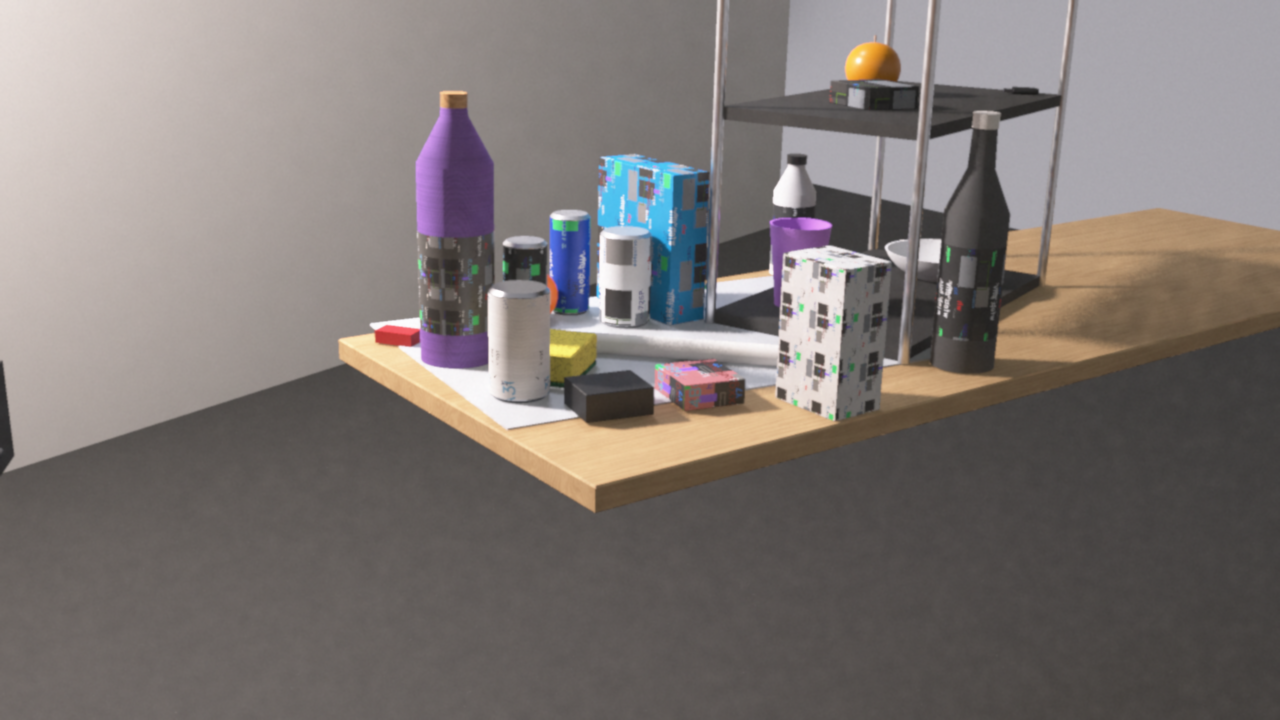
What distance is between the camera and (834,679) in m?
2.604

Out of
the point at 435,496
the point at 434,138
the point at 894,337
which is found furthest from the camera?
the point at 435,496

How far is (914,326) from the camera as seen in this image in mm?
1715

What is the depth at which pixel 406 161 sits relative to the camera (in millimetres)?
4499

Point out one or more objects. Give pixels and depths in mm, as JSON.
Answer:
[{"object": "can", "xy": [570, 260], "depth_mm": 1756}]

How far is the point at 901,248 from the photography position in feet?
6.633

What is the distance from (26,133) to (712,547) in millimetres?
1996

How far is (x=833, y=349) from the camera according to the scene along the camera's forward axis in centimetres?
140.2

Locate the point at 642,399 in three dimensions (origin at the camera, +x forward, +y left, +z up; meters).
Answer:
(1.408, -0.003, -0.041)

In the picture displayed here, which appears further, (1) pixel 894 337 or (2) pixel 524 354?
(1) pixel 894 337

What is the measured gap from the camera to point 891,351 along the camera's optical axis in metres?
1.626

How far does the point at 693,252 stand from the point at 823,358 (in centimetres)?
37.5

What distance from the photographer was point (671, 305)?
5.715 ft

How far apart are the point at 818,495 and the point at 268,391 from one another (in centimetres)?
176.7

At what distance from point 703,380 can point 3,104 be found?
100.63 inches

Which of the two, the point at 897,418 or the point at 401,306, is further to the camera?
the point at 401,306

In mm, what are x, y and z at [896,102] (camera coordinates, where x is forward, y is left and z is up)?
(1694, -324, 326)

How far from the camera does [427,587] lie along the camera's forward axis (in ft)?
9.611
